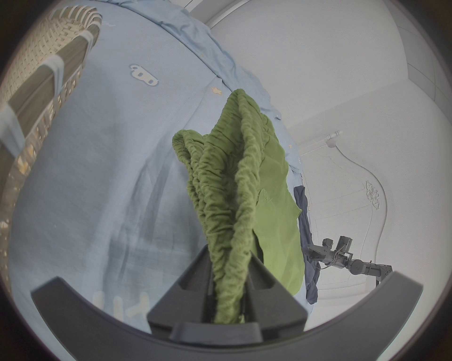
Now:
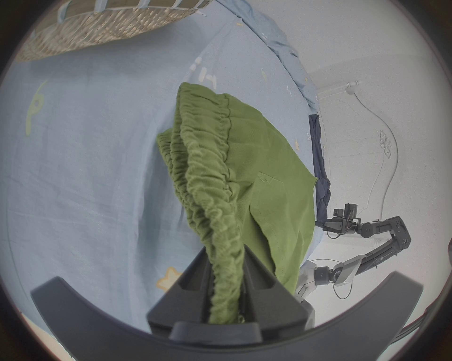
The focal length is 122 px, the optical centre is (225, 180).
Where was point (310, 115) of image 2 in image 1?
[296, 188]
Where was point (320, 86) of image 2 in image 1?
[300, 141]
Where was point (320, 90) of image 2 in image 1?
[301, 146]
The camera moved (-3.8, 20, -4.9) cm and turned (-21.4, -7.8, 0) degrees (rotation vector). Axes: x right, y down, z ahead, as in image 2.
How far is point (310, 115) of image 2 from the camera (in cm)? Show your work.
Match in image 1: (296, 188)
Lens distortion: too large to triangulate
Depth by eye ≈ 55.6 cm
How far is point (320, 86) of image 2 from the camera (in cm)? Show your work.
Match in image 1: (300, 141)
Lens distortion: too large to triangulate
Depth by eye ≈ 95.5 cm
